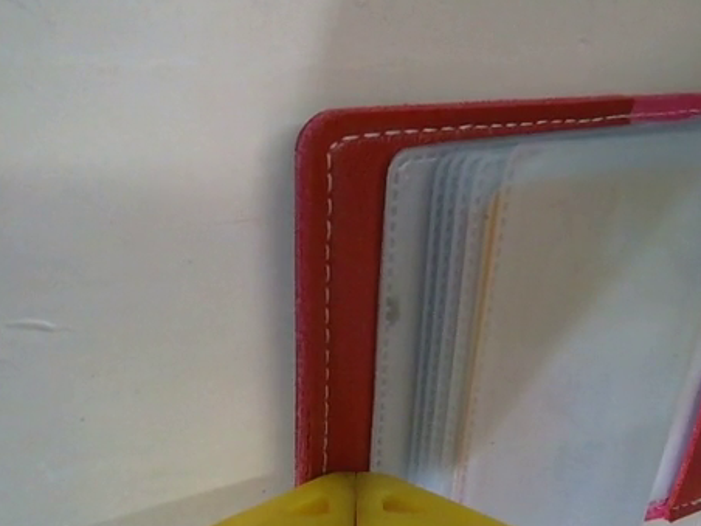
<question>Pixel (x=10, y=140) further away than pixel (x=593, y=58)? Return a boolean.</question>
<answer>false</answer>
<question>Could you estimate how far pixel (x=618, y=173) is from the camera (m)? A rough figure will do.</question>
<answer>0.09 m</answer>
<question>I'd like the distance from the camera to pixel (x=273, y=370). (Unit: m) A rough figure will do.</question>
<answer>0.09 m</answer>
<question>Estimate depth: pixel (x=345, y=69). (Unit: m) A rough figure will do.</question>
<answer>0.07 m</answer>
